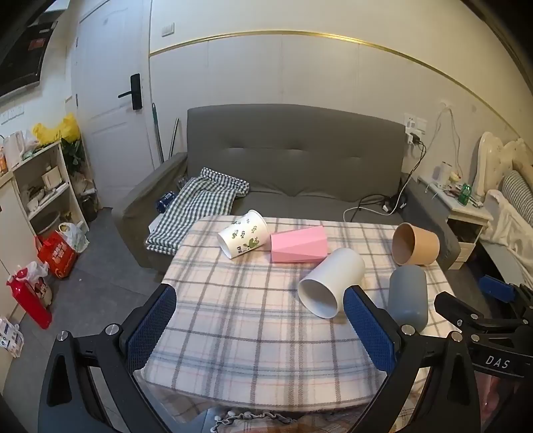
1. The checked cloth near [196, 206] stays put; to reach it, must the pink faceted cup near [298, 244] move farther from the camera or closer to it?
[a] farther
[b] closer
[a]
2. To reach the pink faceted cup near [298, 244], does the grey cup near [408, 297] need to go left or right, judging by the image?
[a] left
[b] right
[a]
3. does moving the brown paper cup near [415, 244] to the checked cloth near [196, 206] mean bringing it closer to the camera or farther from the camera?
[a] closer
[b] farther
[b]
4. As the image shows it, is the plain white cup near [329, 282] left or right of the brown paper cup near [415, 244]?
[a] left
[b] right
[a]
5. Is the pink faceted cup near [298, 244] over 81 millimeters wide?
[a] Yes
[b] No
[b]
6. Work out the camera-relative left/right, up/down and forward/back move that takes the grey cup near [408, 297] to the spot where the checked cloth near [196, 206] is.
[a] left: 472 millimeters; up: 190 millimeters; forward: 598 millimeters
[b] right: 472 millimeters; up: 190 millimeters; forward: 598 millimeters
[c] left: 472 millimeters; down: 190 millimeters; forward: 598 millimeters
[d] right: 472 millimeters; down: 190 millimeters; forward: 598 millimeters
[a]
7. Looking at the plain white cup near [329, 282], would the checked cloth near [196, 206] have to come closer to the camera or go farther from it to end up there?
[a] closer
[b] farther
[a]
